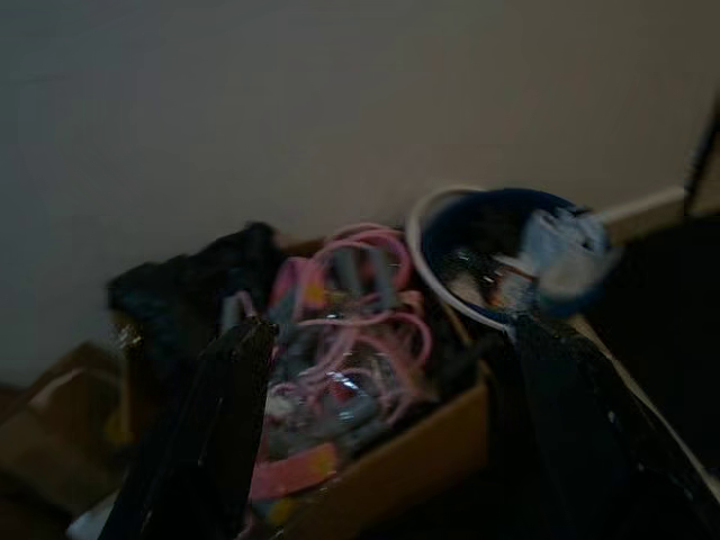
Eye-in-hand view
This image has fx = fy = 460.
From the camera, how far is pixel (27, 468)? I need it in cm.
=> About 77.9 centimetres from the camera.
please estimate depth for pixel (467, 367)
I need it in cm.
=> Estimated at 63.1 centimetres.
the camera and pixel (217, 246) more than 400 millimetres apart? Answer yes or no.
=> yes
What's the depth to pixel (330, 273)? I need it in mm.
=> The camera is 733 millimetres from pixel (330, 273).
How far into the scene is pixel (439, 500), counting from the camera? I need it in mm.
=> The depth is 843 millimetres.
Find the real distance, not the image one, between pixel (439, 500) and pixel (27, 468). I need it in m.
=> Estimated: 0.713 metres.
